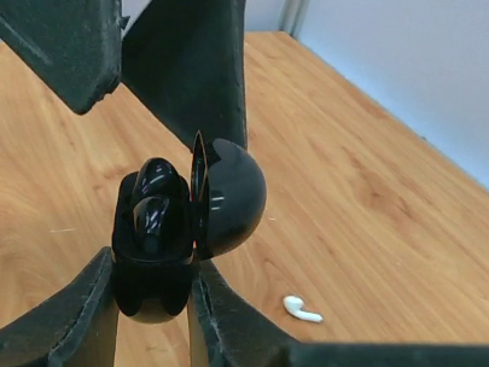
Which side would I find the small white earbud on relative to my fingers, left or right? Answer: right
Along the approach direction, how far is the small white earbud past the fingertips in cm? No need to be exact. Answer: about 10 centimeters
